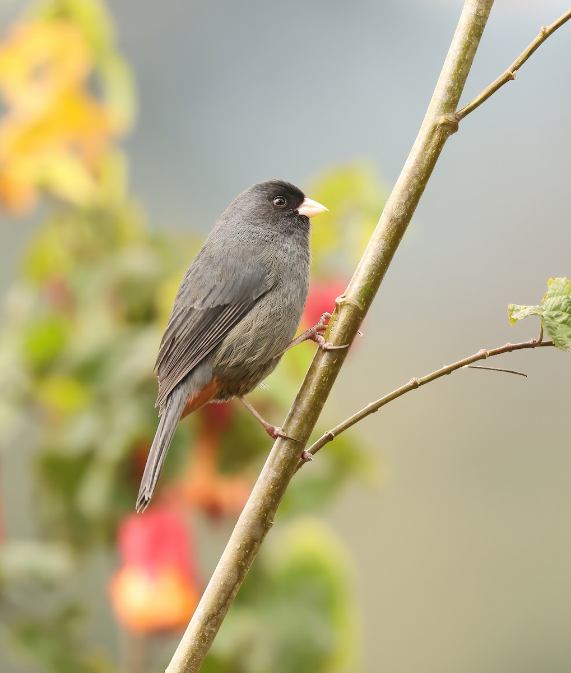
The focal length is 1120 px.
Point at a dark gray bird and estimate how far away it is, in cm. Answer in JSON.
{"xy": [233, 312], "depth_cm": 38.8}
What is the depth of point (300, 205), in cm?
42.7
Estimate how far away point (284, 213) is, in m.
0.422
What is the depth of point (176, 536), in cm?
53.8
